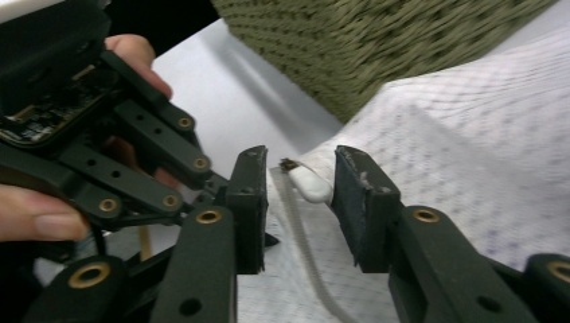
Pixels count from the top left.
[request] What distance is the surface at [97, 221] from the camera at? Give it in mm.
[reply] 111 mm
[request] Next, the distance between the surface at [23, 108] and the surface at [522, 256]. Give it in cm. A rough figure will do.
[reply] 19 cm
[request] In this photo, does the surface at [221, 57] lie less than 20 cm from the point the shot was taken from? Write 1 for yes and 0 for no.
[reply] 0
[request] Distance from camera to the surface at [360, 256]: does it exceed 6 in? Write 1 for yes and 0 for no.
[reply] 0
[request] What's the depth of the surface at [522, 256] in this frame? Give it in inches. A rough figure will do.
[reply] 4 in
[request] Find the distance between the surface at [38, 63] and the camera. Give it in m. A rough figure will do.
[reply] 0.08 m
